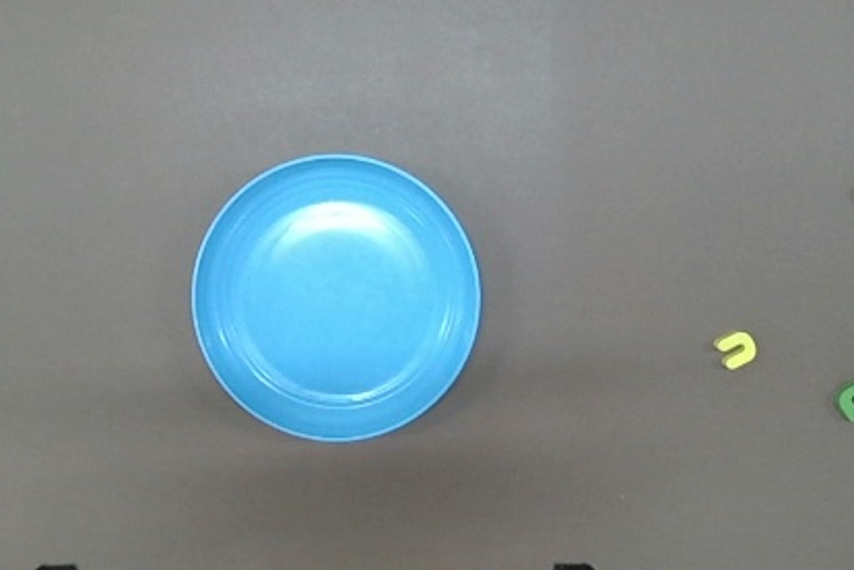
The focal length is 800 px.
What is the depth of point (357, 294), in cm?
56.7
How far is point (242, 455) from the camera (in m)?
0.584
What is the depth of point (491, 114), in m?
0.559
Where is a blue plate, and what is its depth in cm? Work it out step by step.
Pixel: (335, 296)
Edges: (192, 298), (481, 298)
Span in pixels = 481 − 192 = 289 px
Physical span ≈ 19.9 cm
Depth = focal length × physical span / span in pixels = 800 × 19.9 / 289 = 55.1 cm
